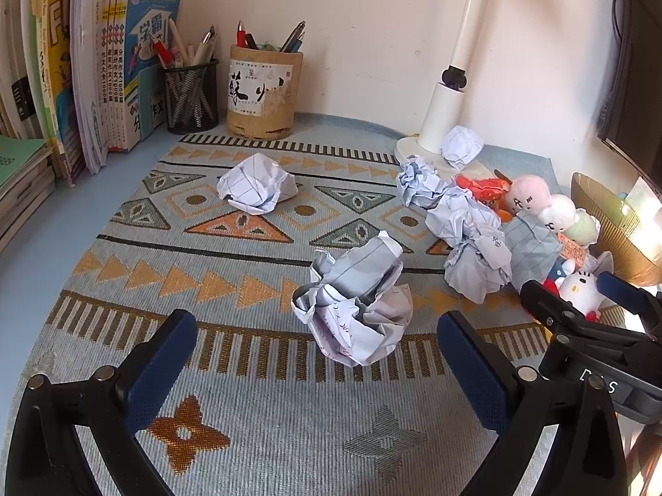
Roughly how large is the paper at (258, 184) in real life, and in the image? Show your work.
Physical span ≈ 5.4 cm
Endpoints: (230, 203), (282, 169)
Apparent span = √((282 - 230)² + (203 - 169)²) = 62 px
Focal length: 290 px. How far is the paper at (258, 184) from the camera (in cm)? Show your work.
Depth = focal length · physical span / apparent span = 290 · 5.4 / 62 = 25.3 cm
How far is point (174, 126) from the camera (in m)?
0.357
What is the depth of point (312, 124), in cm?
42.9
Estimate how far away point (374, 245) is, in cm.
13.7
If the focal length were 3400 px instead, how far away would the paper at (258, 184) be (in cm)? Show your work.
Depth = focal length · physical span / apparent span = 3400 · 5.4 / 62 = 296.1 cm
